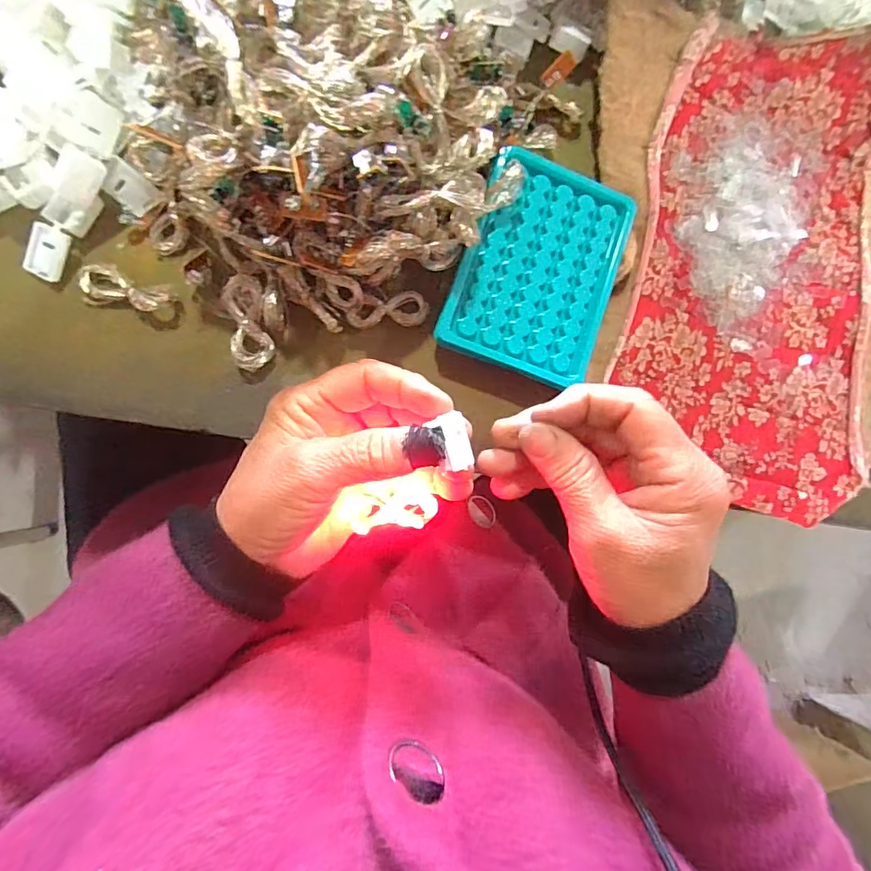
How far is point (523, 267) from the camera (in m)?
0.301
